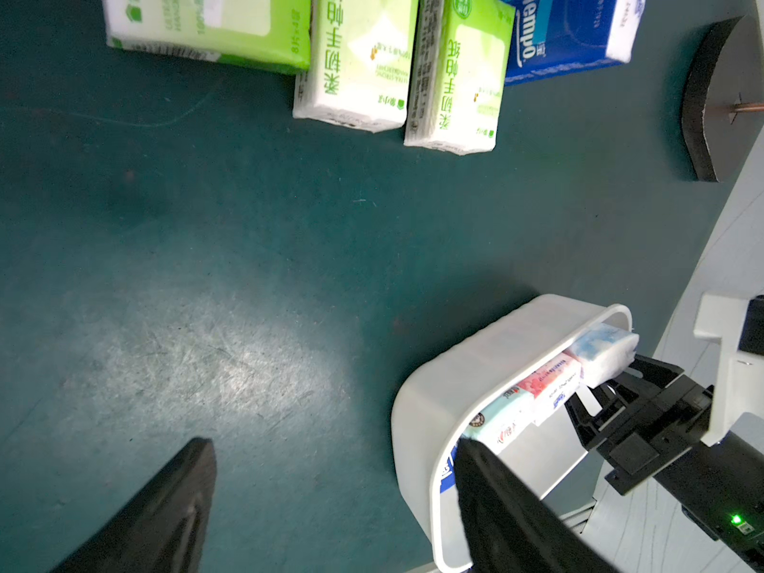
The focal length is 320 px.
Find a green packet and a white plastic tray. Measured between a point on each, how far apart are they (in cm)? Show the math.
Green packet: pixel (247, 32), depth ≈ 11.8 cm
White plastic tray: pixel (450, 388), depth ≈ 22.1 cm
Difference across the image ≈ 19.2 cm
Depth difference = 22.1 − 11.8 = 10.3 cm
Distance = √(difference across the image² + depth difference²) = √(19.2² + 10.3²) = 21.8 cm
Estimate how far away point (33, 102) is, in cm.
11.6
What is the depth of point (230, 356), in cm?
18.0
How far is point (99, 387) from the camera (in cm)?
15.3
